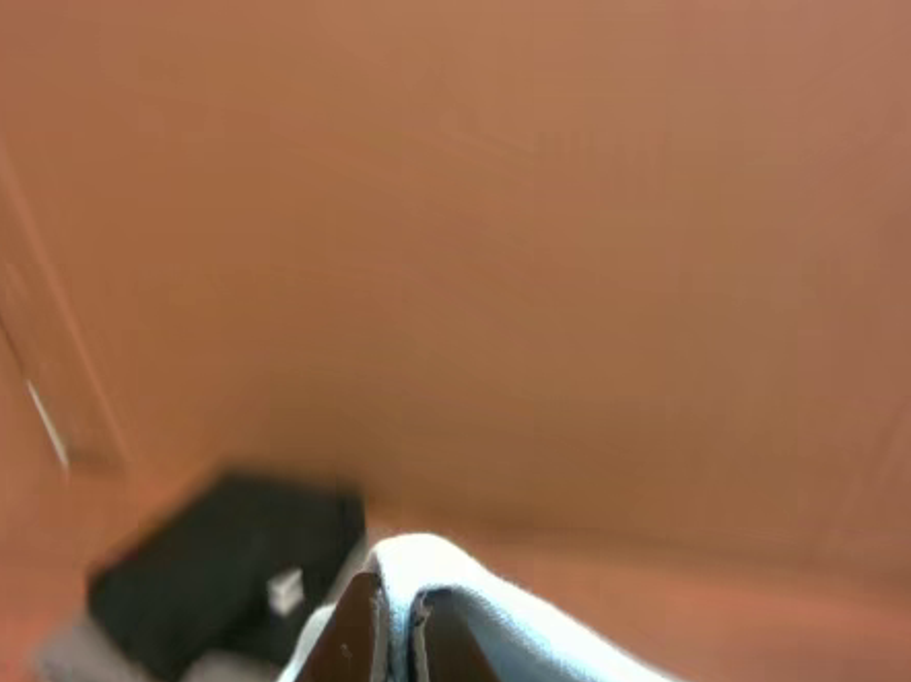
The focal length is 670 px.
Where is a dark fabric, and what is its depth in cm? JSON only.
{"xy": [180, 596], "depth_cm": 55.9}
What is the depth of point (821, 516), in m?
0.692
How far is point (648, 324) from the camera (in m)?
0.579
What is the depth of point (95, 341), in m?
0.715
